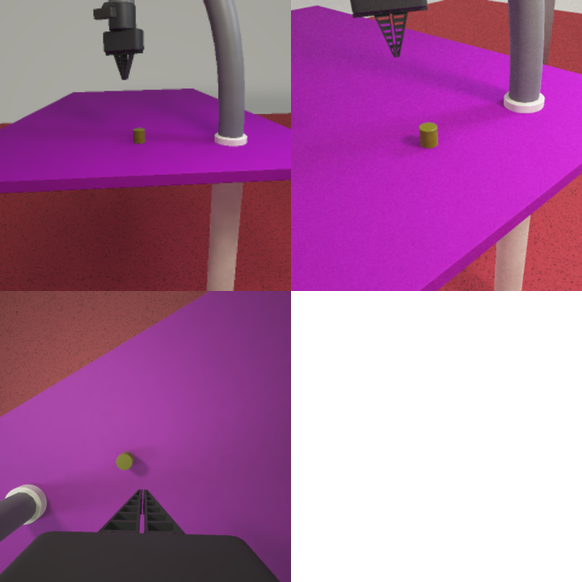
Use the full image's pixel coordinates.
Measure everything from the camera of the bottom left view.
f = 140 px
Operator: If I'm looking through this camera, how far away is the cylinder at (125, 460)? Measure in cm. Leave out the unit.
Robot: 29
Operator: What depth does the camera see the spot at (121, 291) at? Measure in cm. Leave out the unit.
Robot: 112
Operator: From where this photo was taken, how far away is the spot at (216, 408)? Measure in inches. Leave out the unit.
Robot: 13
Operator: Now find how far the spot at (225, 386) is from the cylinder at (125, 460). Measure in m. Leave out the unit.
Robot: 0.29
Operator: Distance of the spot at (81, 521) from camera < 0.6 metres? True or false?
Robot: True
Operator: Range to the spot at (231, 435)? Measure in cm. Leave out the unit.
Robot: 33
